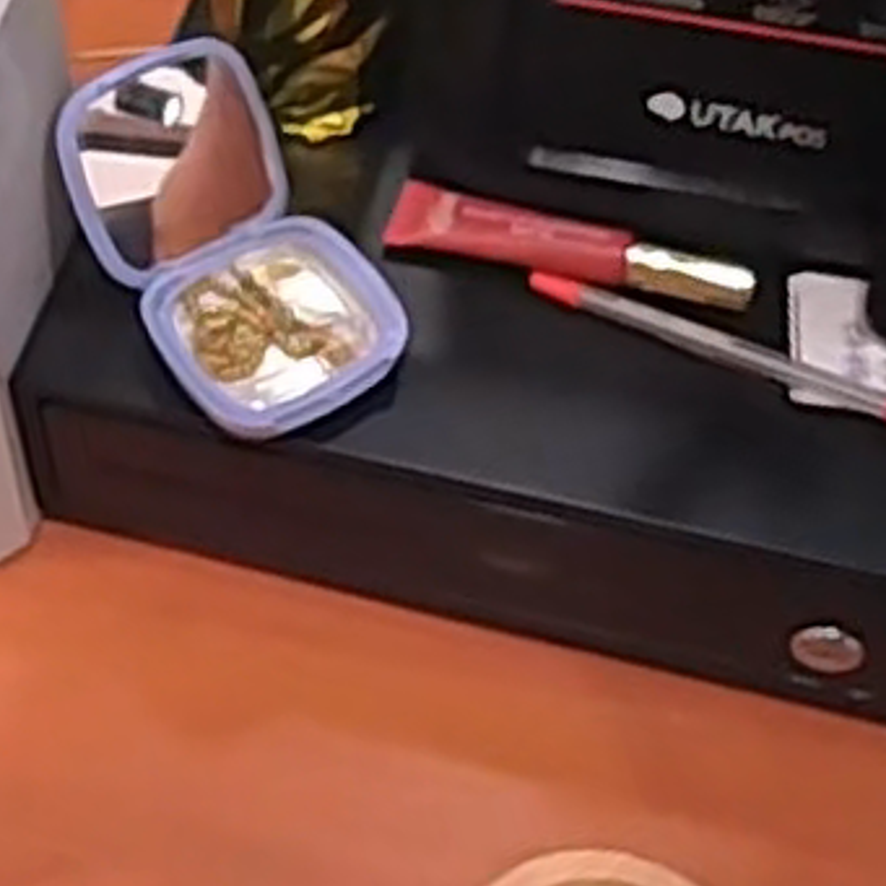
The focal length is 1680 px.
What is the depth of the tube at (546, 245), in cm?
55.7
